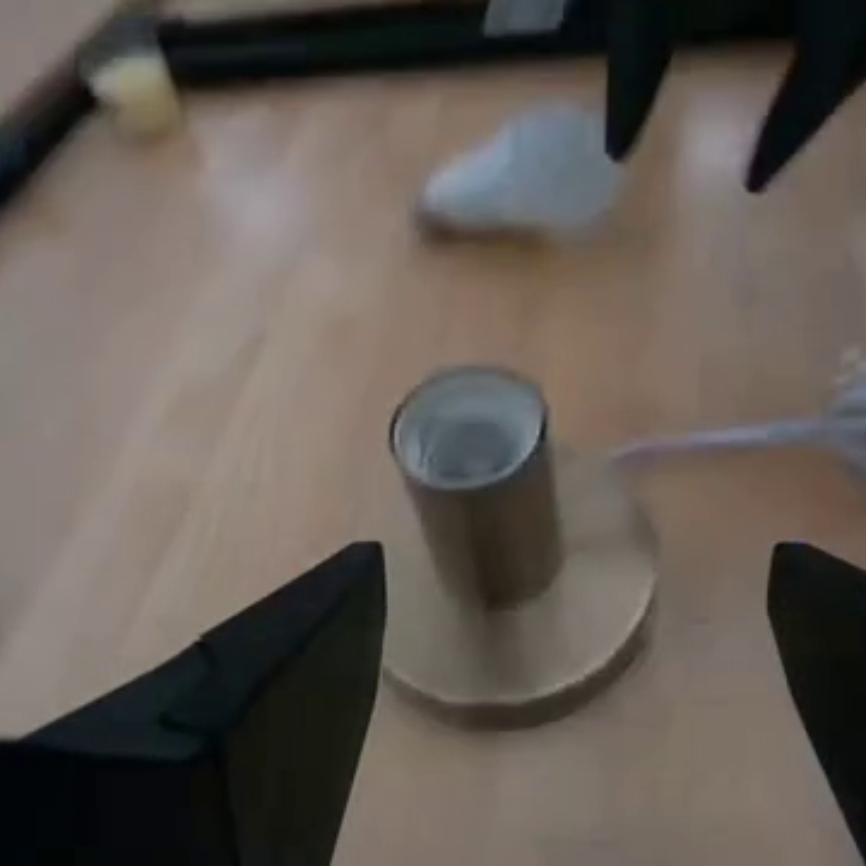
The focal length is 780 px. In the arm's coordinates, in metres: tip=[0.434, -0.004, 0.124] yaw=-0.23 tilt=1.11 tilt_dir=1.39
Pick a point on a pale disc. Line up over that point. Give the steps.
Pale disc: at (506, 665)
Where the gripper would land: (594, 848)
Offset right in the image ≈ -0.022 m
Offset up in the image ≈ 0.046 m
Image right, in the arm's axes = (cos(yaw), sin(yaw)) = (cos(-0.23), sin(-0.23)) = (0.974, -0.228)
Image up, in the arm's axes = (-sin(yaw), cos(yaw)) = (0.228, 0.974)
Move = offset right * image right + offset up * image up = -0.022 * (0.974, -0.228) + 0.046 * (0.228, 0.974) = (-0.011, 0.050) m
New position = tip + move = (0.434, -0.004) + (-0.011, 0.050) = (0.423, 0.046) m
Length of the move = sqrt((-0.011)^2 + 0.050^2) = 0.051 m
Lined up before the move (within 0.02 m)? 0.051 >= 0.02, so no
